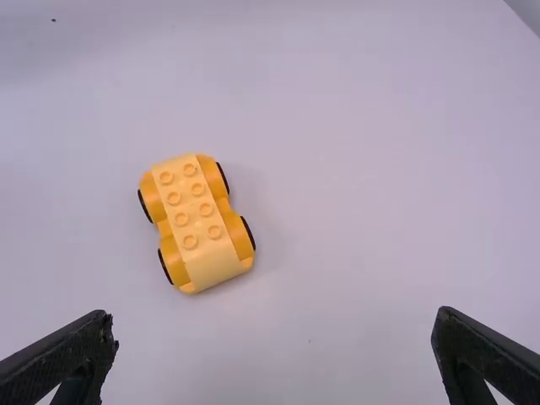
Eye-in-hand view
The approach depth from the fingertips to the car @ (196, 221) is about 11 centimetres.
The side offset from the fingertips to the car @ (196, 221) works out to 5 centimetres to the left.
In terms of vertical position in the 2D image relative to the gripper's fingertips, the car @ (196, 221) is further up.
